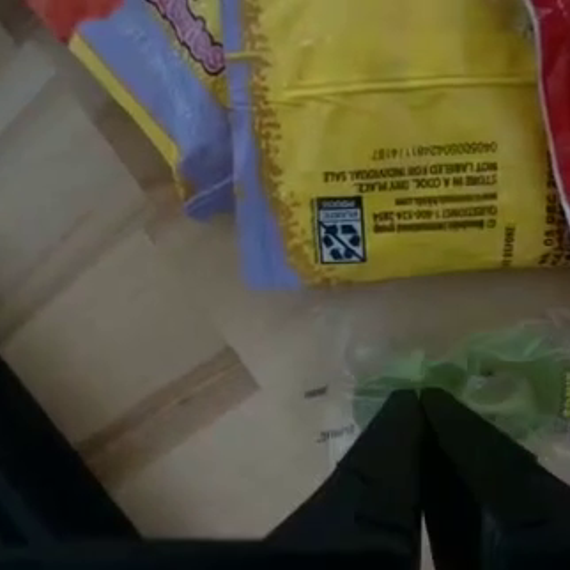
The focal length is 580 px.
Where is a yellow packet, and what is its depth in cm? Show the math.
Location: (395, 186)
Edges: (235, 141), (541, 120)
Size in the image = sqrt((541 - 235)**2 + (141 - 120)**2) = 307 px
Real size ~ 5.4 cm
Depth = focal length * real size / size in the image = 580 * 5.4 / 307 = 10.2 cm
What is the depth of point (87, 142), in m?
0.13
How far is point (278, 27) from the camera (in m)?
0.10
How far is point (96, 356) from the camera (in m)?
0.14
